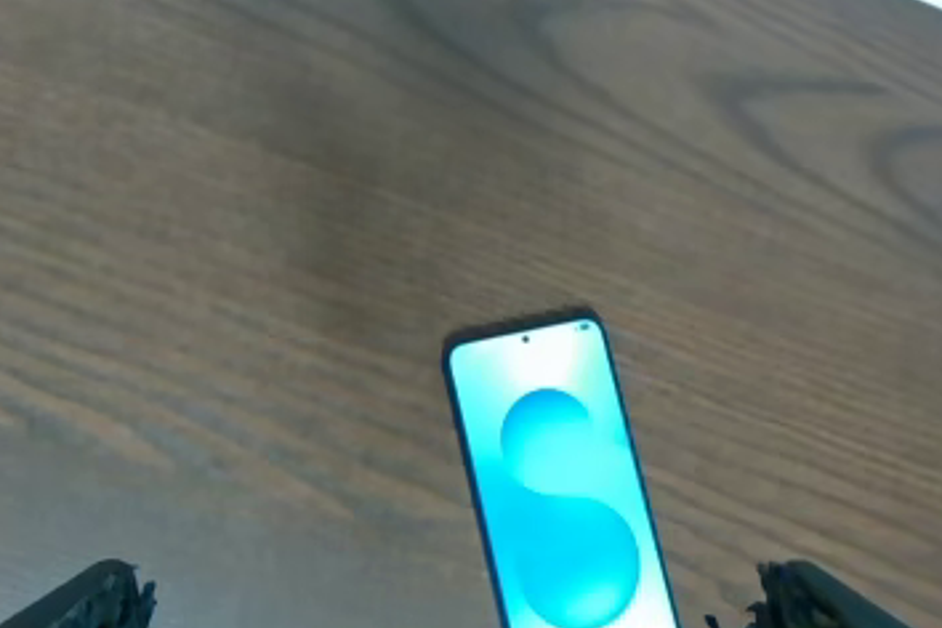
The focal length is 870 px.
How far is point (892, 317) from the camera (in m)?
0.435
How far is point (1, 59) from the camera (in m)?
0.359
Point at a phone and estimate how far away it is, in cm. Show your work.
Pixel: (584, 594)
Edge pixels: (482, 528), (645, 491)
Apparent span = sqrt((645 - 482)^2 + (528 - 491)^2) = 167 px
Actual span: about 7.4 cm
Distance from the camera = focal length * actual span / apparent span = 870 * 7.4 / 167 = 38.6 cm
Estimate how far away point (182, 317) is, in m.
0.354
